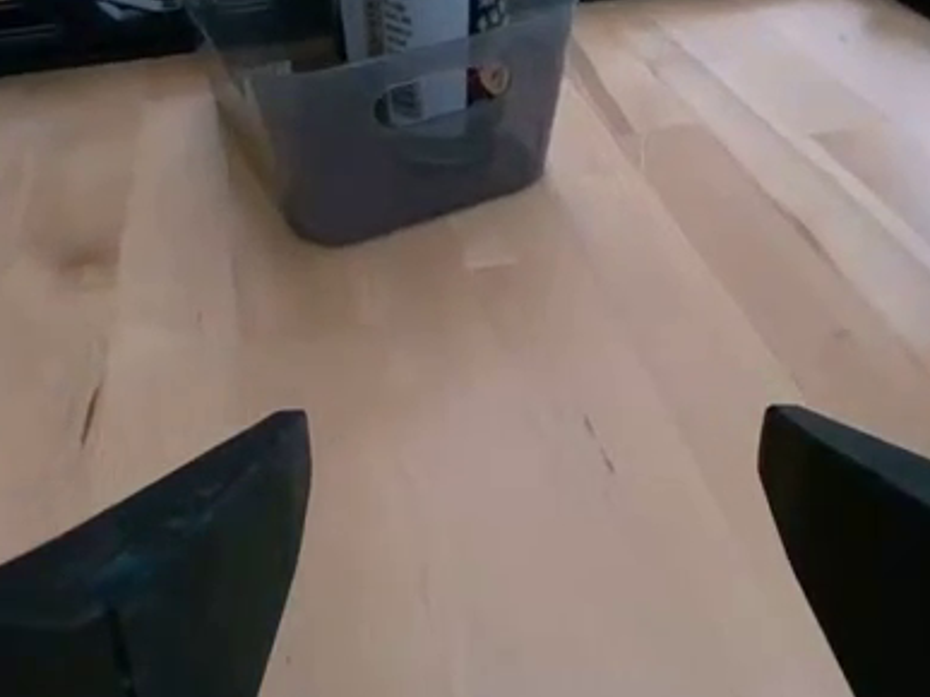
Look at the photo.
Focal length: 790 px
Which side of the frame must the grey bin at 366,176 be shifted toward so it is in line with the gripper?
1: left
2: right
2: right
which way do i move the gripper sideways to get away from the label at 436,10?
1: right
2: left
1: right
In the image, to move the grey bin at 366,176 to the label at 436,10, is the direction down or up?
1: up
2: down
1: up
